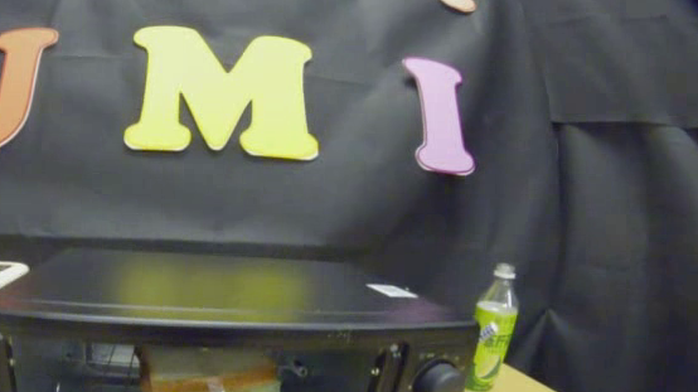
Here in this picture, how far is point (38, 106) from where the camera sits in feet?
1.650

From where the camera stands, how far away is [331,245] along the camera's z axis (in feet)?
2.289

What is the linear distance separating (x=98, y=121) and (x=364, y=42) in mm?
574

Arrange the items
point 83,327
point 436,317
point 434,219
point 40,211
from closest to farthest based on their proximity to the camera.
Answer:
point 83,327 < point 436,317 < point 40,211 < point 434,219

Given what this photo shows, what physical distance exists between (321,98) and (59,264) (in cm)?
58.2

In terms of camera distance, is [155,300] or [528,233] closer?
[155,300]

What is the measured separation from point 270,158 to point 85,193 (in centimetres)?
30.9

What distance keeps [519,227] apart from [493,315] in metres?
0.534

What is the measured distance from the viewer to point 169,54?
63.3cm

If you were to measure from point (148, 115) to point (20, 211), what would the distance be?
0.272 m

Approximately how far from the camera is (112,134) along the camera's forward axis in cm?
55.9

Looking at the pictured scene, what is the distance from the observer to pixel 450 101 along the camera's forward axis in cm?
87.5

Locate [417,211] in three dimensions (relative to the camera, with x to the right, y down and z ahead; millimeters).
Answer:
(137, 29, 796)

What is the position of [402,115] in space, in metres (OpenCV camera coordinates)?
(0.118, -0.187, 0.808)

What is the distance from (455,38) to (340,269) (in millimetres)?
831

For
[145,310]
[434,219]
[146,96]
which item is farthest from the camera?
[434,219]

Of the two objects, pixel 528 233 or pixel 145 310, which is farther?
pixel 528 233

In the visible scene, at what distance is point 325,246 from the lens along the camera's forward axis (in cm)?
69.1

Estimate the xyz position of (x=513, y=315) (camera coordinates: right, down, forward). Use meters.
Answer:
(0.228, 0.156, 0.479)

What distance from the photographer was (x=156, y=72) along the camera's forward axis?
2.018 ft

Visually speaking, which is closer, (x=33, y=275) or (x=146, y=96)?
(x=33, y=275)

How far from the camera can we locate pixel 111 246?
52.6 centimetres

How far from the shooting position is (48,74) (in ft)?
1.705
